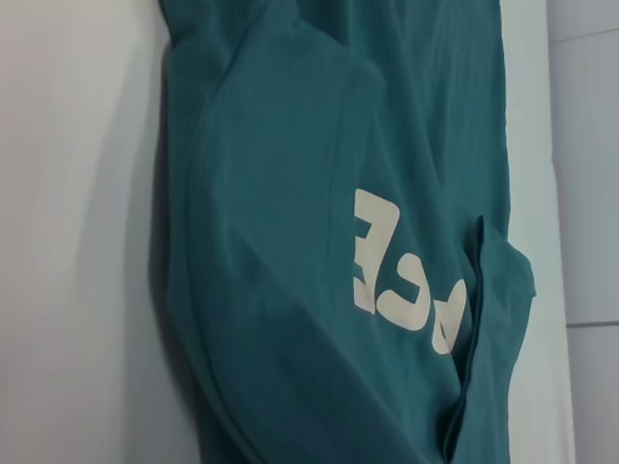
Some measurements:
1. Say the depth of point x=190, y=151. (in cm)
20.8 centimetres
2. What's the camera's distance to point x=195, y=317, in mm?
208 millimetres
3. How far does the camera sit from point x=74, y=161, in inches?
7.4 inches
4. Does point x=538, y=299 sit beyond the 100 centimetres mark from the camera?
nope
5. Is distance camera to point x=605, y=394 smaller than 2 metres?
yep
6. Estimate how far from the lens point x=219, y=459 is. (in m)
0.226 metres
